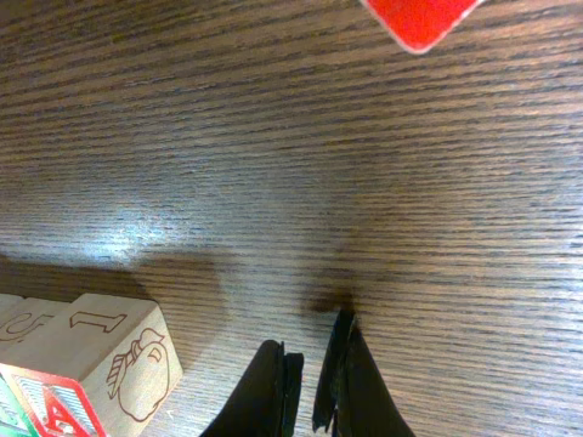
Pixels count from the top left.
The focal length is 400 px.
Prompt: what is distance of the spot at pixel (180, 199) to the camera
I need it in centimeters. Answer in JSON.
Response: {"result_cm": 9.5}

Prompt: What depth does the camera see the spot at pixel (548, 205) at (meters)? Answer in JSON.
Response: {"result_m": 0.068}

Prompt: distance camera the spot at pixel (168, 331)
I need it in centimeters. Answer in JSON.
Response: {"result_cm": 11.8}

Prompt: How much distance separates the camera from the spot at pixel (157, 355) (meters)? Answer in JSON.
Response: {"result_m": 0.113}

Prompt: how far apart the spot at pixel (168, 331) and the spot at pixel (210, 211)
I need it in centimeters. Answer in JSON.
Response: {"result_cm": 4.7}

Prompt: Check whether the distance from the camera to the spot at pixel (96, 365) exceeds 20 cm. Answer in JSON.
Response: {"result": false}

